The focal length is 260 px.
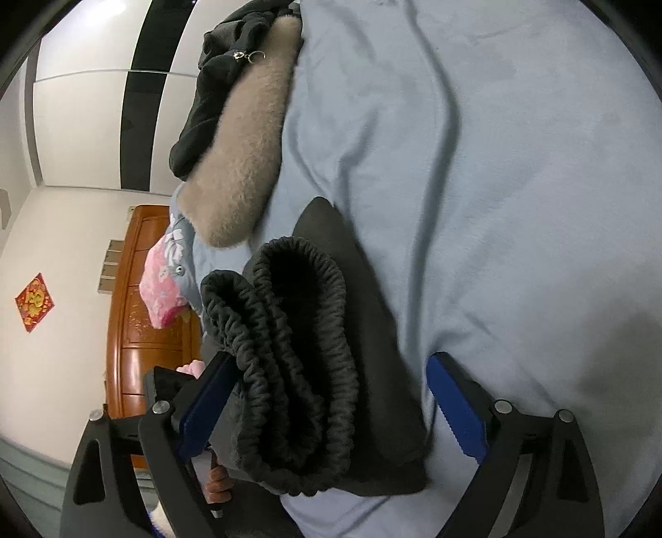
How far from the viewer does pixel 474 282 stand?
89 mm

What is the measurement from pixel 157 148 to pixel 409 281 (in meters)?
2.007

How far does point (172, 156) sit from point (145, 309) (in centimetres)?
129.3

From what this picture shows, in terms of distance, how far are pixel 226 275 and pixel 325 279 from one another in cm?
4.9

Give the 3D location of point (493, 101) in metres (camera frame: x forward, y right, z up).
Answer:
(0.070, 0.070, 0.078)

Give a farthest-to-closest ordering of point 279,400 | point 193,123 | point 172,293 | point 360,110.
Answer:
point 172,293
point 193,123
point 360,110
point 279,400

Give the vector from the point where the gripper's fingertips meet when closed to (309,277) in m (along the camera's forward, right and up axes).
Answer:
(0.005, -0.012, 0.040)

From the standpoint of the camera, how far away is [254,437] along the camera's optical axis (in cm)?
8.6

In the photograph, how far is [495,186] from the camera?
79 millimetres

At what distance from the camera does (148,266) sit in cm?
76.9

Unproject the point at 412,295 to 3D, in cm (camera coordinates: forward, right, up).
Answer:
(11.4, 3.8, -0.5)

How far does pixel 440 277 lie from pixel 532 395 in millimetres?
64

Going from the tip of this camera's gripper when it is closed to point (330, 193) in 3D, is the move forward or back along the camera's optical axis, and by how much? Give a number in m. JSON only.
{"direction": "forward", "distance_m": 0.040}

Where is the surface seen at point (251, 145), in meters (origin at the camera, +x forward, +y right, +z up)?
(0.212, -0.076, 0.135)

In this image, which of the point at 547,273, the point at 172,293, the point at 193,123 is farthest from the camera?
the point at 172,293

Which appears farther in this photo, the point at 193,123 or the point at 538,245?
the point at 193,123

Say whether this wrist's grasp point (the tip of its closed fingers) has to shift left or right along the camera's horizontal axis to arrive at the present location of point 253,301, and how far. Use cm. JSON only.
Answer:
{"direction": "left", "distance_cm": 3.6}

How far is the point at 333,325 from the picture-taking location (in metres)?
0.119

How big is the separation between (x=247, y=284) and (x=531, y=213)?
123 mm

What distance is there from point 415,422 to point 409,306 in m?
0.057

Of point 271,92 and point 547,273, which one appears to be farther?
point 271,92

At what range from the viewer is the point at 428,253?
10.8cm

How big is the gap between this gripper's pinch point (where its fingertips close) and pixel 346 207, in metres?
0.091

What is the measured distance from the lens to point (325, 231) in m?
0.156

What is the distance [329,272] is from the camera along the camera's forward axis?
0.129m

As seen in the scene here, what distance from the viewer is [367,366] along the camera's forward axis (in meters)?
0.115
